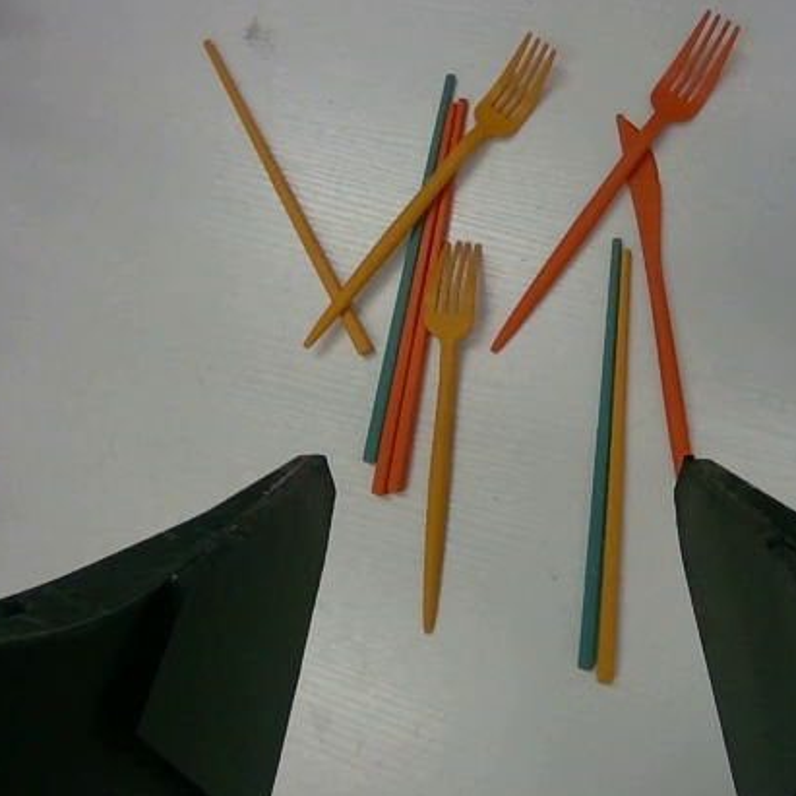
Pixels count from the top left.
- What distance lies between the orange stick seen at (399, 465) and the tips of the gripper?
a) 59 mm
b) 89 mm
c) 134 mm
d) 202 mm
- d
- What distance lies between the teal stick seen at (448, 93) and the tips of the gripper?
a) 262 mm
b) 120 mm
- a
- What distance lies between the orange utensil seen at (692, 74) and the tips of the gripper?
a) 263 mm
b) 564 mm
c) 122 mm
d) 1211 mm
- a
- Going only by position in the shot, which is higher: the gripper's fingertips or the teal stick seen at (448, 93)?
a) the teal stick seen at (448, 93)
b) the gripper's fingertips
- a
